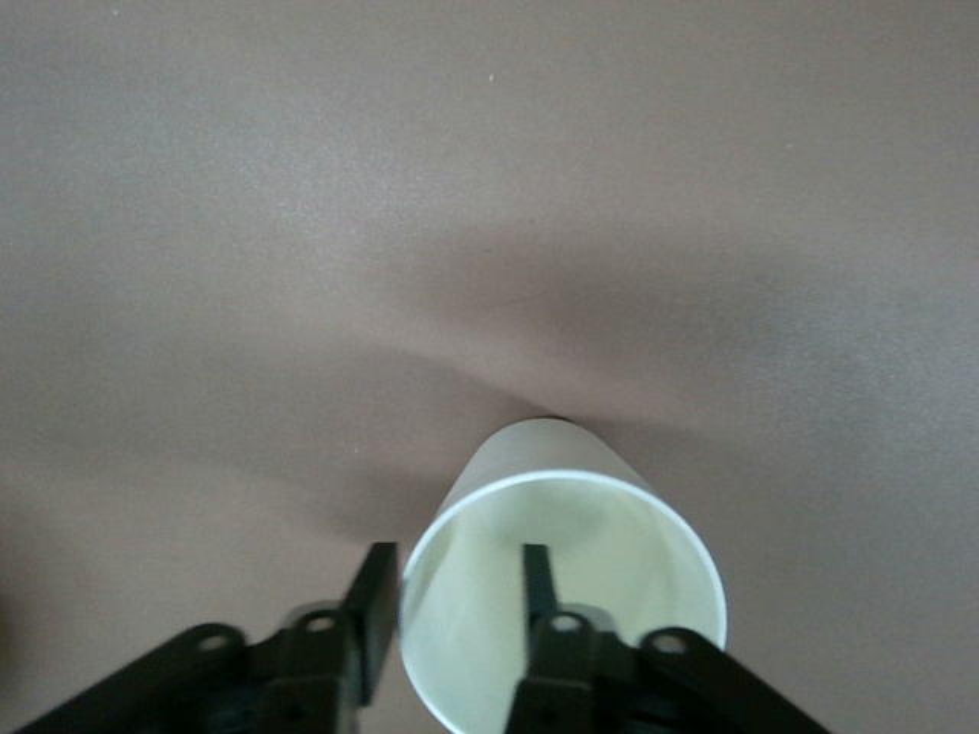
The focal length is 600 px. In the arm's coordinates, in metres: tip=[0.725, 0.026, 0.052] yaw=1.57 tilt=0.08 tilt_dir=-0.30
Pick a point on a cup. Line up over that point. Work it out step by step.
Cup: pixel (456, 653)
Going straight down, the gripper lands at: (464, 548)
Error right in the image ≈ 0.000 m
Error up in the image ≈ -0.011 m
Image right, in the arm's axes = (cos(yaw), sin(yaw)) = (cos(1.57), sin(1.57)) = (0.001, 1.000)
Image up, in the arm's axes = (-sin(yaw), cos(yaw)) = (-1.000, 0.001)
Move = error right * image right + error up * image up = 0.000 * (0.001, 1.000) + (-0.011) * (-1.000, 0.001) = (0.011, 0.000) m
New position = tip + move = (0.725, 0.026) + (0.011, 0.000) = (0.736, 0.026) m
Distance to move = sqrt(0.011^2 + 0.000^2) = 0.011 m
Lined up to begin with (within 0.02 m)? 0.011 < 0.02, so yes
